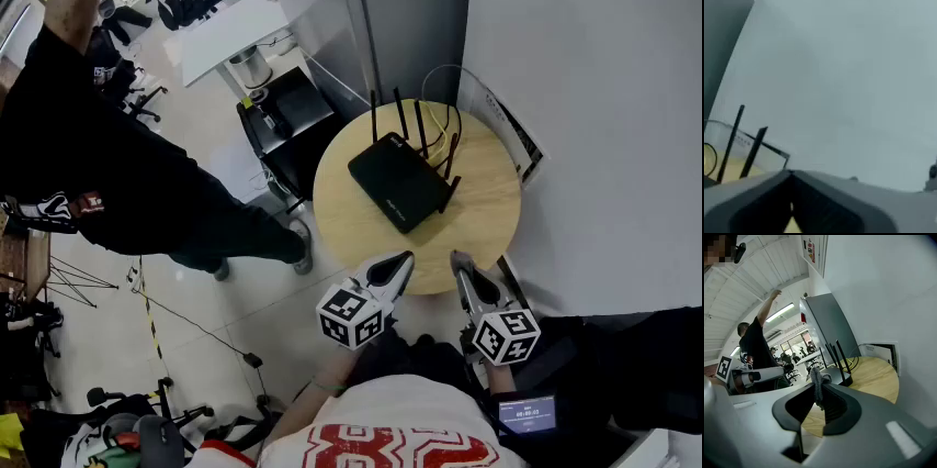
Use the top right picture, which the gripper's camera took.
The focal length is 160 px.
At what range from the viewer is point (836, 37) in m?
0.546

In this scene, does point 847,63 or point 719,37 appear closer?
point 847,63

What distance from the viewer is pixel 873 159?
543mm

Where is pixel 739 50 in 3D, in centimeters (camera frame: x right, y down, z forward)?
(-33.1, -27.2, 58.0)

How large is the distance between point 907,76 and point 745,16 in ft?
2.897

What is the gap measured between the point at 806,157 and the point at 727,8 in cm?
74.9

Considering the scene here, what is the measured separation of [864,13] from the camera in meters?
0.535

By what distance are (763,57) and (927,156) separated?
682 mm

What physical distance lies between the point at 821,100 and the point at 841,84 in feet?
0.279

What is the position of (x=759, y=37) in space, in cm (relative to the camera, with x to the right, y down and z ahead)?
(-23.5, -31.7, 57.1)

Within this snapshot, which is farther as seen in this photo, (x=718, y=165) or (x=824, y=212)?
(x=718, y=165)

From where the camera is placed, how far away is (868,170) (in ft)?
1.785

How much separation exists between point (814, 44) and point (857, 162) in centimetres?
42.9

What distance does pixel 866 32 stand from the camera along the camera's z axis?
0.537 meters

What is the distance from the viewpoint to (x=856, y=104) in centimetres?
54.5

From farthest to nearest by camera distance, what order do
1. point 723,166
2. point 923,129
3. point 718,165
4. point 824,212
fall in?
1. point 923,129
2. point 718,165
3. point 723,166
4. point 824,212

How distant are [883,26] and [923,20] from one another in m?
0.163

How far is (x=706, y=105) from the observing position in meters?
0.761

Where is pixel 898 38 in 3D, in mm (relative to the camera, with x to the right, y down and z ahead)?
(284, -260, 528)

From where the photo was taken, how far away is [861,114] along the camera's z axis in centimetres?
54.4

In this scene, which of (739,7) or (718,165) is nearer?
(718,165)

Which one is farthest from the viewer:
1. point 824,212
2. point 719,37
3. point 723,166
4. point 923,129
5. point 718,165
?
point 719,37

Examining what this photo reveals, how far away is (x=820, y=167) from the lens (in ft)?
1.830
